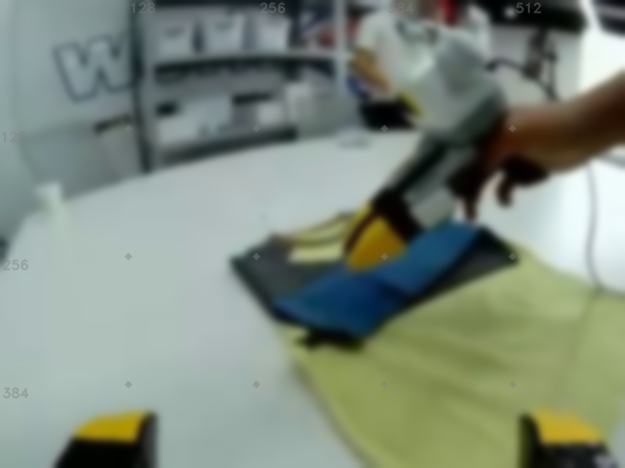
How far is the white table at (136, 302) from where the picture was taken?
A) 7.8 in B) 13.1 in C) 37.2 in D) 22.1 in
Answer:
B)
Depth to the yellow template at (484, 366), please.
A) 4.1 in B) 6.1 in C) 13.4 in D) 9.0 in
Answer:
D)
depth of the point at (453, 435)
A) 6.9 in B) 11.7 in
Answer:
A)
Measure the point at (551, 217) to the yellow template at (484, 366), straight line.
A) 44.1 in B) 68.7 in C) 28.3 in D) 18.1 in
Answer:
D)
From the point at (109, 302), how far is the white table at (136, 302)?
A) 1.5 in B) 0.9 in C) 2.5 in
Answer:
A)
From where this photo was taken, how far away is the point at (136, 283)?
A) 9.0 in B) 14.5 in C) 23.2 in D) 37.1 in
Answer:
B)
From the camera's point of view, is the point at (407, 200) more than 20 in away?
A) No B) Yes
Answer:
A)
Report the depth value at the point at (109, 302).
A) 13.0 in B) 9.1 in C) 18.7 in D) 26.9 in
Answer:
A)
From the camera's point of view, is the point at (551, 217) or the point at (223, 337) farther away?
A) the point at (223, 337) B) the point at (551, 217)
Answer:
B)
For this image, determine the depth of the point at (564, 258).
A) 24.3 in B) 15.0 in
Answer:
B)
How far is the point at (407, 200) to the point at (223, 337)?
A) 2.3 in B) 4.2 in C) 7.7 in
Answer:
C)
